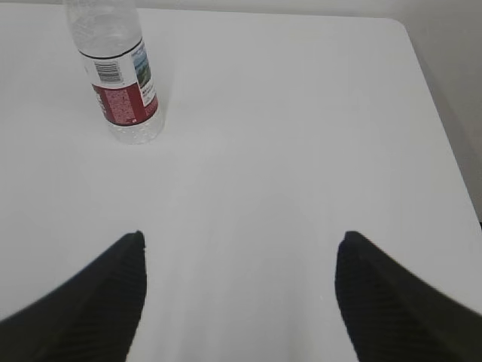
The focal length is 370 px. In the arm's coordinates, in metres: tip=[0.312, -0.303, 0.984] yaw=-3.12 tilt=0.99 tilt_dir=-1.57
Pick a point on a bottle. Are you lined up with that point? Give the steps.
Bottle: pixel (117, 72)
Where the gripper would land if lowered vertically: (230, 342)
Offset right in the image ≈ -0.108 m
Offset up in the image ≈ 0.227 m
Image right, in the arm's axes = (cos(yaw), sin(yaw)) = (cos(-3.12), sin(-3.12)) = (-1.000, -0.022)
Image up, in the arm's axes = (-sin(yaw), cos(yaw)) = (0.022, -1.000)
Move = offset right × image right + offset up × image up = -0.108 × (-1.000, -0.022) + 0.227 × (0.022, -1.000) = (0.113, -0.225) m
New position = tip + move = (0.312, -0.303) + (0.113, -0.225) = (0.425, -0.528) m
Distance to move = √(0.113² + (-0.225)²) = 0.252 m
Lined up (within 0.02 m)? 0.252 ≥ 0.02, so no
